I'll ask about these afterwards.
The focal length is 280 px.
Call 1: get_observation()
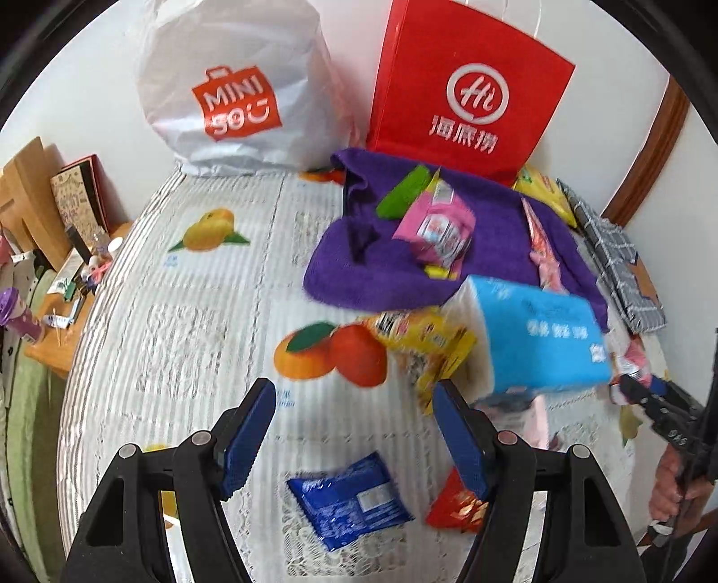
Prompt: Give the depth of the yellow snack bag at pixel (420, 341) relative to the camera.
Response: The camera is 16.8 centimeters from the yellow snack bag at pixel (420, 341).

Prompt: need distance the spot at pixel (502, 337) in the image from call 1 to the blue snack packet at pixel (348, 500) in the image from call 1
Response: It comes to 13.8 centimeters.

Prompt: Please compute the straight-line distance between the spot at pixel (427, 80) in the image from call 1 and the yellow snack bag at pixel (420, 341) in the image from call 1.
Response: It's about 29.7 centimeters.

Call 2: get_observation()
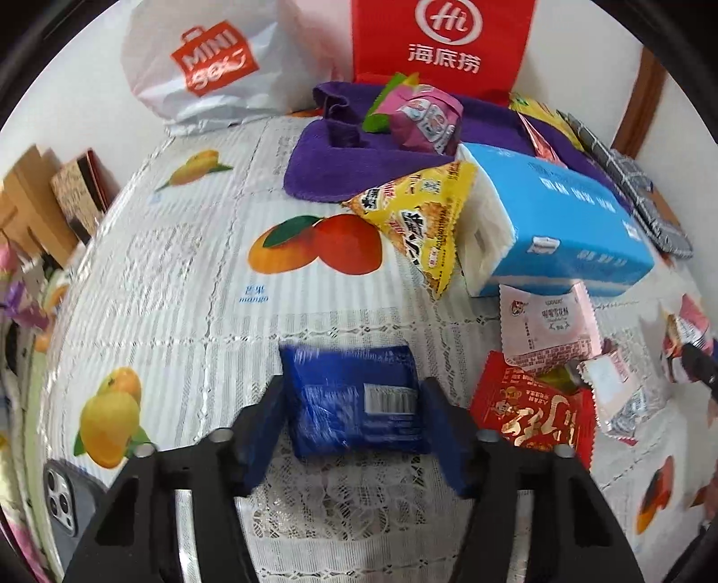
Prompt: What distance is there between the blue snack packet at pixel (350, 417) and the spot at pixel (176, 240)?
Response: Looks like 17.4 centimeters.

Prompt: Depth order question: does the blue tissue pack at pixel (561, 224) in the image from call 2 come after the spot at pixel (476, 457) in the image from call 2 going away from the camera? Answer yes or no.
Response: yes

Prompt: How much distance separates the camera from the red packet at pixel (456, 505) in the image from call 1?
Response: Roughly 13.6 centimeters.

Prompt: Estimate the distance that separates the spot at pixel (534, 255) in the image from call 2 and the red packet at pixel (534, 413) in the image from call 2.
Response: Straight line: 7.3 centimeters.

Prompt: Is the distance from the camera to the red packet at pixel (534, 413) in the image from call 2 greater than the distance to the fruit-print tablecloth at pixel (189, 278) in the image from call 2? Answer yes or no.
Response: no

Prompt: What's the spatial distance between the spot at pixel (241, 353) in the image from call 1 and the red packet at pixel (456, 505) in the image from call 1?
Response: The distance is about 18.2 centimeters.

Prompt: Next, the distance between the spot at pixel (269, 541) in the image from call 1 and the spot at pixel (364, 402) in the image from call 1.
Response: My estimate is 11.6 centimeters.

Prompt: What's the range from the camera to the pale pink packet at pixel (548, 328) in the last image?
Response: Estimated at 12.1 centimeters.

